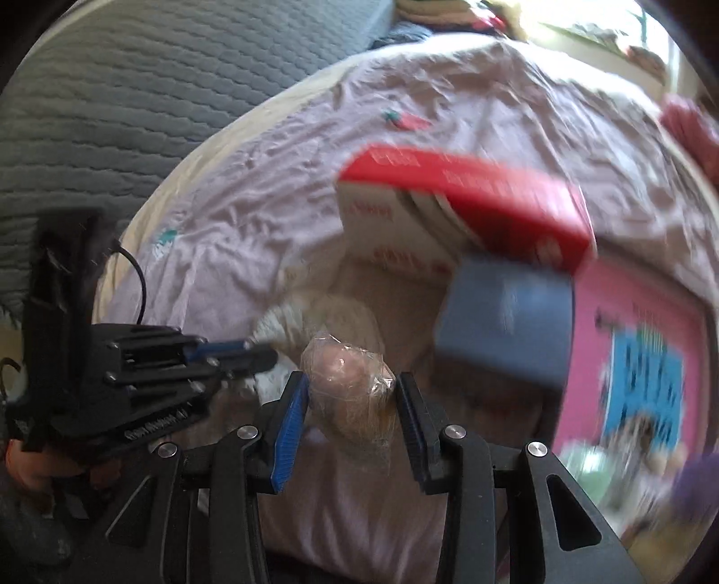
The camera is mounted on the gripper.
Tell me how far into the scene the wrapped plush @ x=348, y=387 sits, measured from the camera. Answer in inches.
4.1 inches
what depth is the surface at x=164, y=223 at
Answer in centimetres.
32.6 centimetres
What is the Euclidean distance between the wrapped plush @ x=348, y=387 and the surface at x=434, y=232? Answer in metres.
0.113 metres
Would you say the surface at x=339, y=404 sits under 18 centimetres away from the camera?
yes
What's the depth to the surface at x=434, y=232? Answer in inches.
6.5 inches
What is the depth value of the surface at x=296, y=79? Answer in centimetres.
61.0 centimetres
